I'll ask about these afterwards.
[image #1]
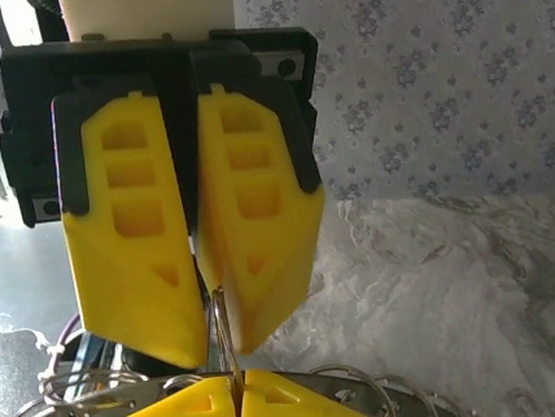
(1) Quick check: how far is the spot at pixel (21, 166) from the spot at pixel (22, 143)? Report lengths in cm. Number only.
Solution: 0.9
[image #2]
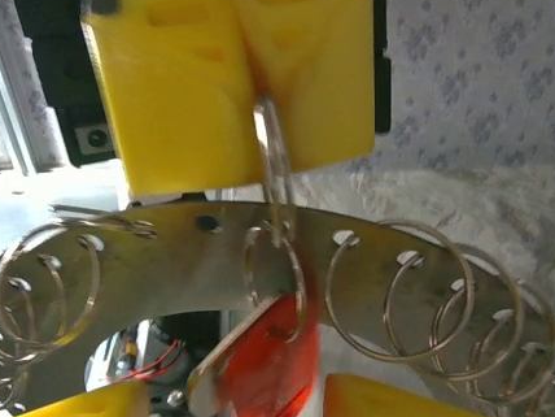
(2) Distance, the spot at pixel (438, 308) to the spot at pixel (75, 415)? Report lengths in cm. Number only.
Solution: 7.2
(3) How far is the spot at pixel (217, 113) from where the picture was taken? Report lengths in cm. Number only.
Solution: 7.4
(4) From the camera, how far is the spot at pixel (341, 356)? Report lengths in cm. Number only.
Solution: 47.3
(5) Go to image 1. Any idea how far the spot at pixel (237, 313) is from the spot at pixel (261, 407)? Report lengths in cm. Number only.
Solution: 2.6
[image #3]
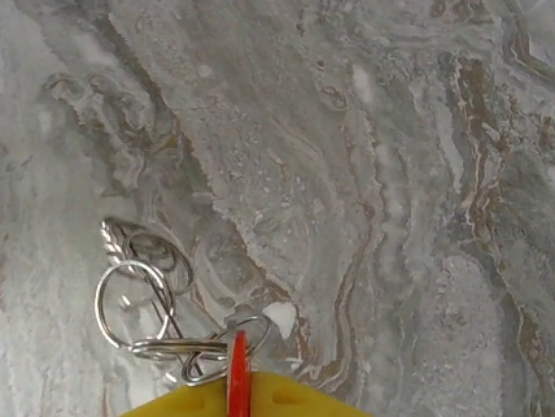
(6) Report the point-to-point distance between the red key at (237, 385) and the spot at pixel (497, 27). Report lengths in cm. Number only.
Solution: 41.8
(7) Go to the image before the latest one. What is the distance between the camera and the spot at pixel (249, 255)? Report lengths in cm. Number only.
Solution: 10.0
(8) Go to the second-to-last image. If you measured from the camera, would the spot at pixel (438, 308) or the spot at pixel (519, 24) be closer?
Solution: spot at pixel (438, 308)
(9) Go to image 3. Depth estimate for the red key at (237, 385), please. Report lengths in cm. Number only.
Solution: 7.3
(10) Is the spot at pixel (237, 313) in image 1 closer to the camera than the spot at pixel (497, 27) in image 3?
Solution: yes
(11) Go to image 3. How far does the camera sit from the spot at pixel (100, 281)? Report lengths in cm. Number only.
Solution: 29.3
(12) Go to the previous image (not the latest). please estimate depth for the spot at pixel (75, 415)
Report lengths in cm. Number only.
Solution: 7.3
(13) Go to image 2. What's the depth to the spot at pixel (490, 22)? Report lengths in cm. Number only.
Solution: 66.8
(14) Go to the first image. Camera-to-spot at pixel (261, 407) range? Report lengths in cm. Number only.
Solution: 7.8
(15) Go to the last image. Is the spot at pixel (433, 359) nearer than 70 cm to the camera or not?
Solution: yes
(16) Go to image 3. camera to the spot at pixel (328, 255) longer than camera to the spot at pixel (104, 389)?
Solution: yes
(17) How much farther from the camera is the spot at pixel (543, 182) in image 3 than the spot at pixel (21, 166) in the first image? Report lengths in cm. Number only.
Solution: 21.8
